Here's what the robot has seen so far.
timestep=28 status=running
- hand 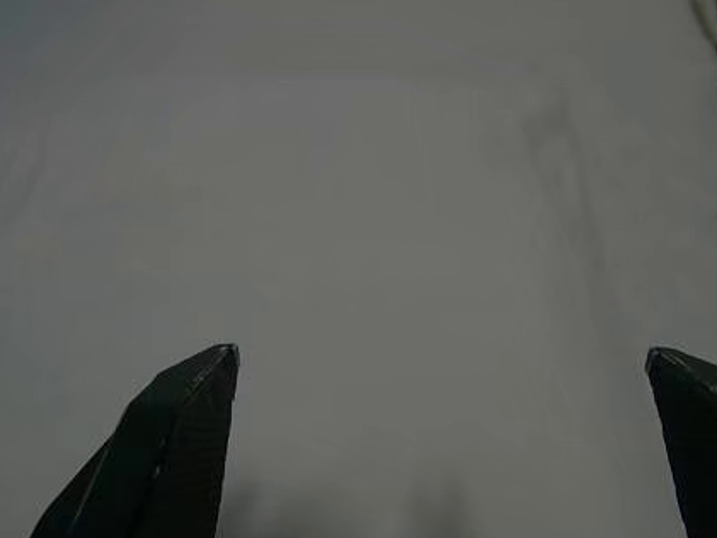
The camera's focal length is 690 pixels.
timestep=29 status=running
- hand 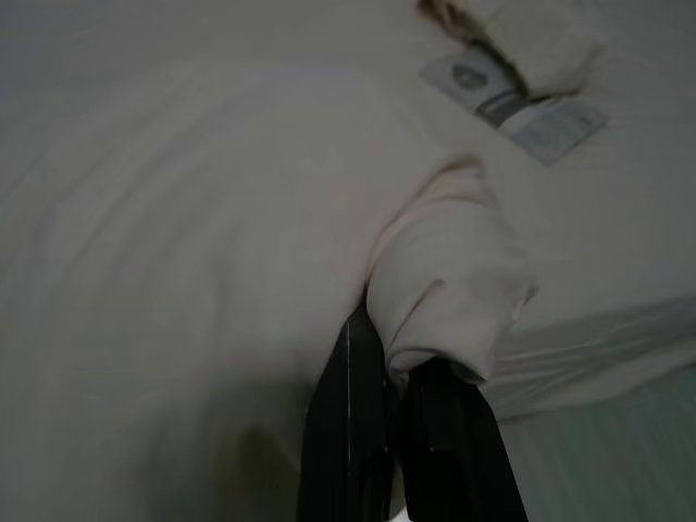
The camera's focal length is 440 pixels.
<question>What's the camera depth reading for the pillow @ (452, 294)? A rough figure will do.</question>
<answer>Roughly 8cm from the viewpoint.</answer>
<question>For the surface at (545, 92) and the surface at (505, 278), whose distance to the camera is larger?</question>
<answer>The surface at (545, 92) is the more distant one.</answer>
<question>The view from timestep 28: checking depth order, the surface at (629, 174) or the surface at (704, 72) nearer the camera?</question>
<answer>The surface at (629, 174) is closest.</answer>
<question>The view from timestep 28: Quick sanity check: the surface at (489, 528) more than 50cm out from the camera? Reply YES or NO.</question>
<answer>NO</answer>
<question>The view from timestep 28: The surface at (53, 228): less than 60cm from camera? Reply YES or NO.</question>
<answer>YES</answer>
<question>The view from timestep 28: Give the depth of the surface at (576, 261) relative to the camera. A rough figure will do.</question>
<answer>Somewhere near 42cm.</answer>
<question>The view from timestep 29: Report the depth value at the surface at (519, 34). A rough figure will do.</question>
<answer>Roughly 57cm from the viewpoint.</answer>
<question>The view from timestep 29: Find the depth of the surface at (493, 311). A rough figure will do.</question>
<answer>The depth is 8cm.</answer>
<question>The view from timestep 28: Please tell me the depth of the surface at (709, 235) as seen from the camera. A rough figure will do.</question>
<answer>Approximately 52cm.</answer>
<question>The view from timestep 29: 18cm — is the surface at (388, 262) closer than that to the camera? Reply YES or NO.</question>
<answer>YES</answer>
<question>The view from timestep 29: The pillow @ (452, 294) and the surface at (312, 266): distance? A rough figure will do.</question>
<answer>I get 4cm.</answer>
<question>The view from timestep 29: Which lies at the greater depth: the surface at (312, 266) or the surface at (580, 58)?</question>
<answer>It would be the surface at (580, 58).</answer>
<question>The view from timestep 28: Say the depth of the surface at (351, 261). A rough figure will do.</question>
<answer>Roughly 37cm.</answer>
